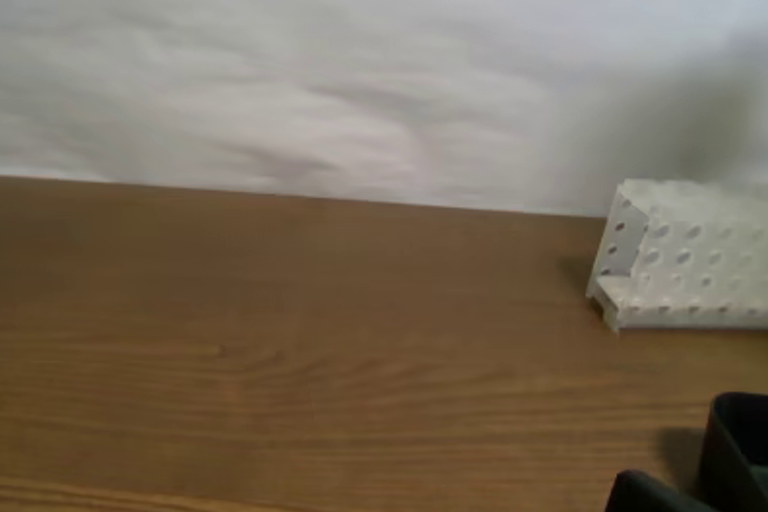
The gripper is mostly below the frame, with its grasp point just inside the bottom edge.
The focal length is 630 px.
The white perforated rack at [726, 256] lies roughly 44.2 centimetres from the fingertips.
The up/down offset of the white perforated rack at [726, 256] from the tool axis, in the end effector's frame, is 10.3 centimetres down.
